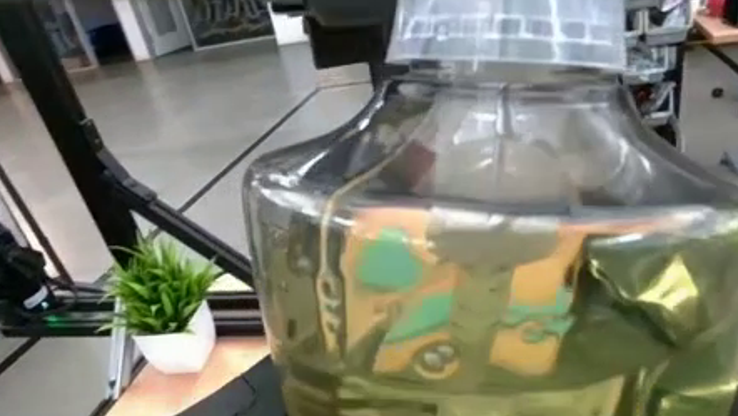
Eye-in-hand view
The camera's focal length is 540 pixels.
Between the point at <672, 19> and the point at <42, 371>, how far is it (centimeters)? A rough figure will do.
around 272cm
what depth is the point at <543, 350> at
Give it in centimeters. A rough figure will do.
around 6cm
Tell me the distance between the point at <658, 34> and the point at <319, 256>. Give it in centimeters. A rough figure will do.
around 218cm
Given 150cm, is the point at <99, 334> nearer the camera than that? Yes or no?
yes
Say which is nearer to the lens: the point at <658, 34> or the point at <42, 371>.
the point at <658, 34>
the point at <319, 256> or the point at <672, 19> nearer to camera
the point at <319, 256>
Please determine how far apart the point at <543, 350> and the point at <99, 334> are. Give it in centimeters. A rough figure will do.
around 83cm
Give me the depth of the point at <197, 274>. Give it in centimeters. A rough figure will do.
around 62cm
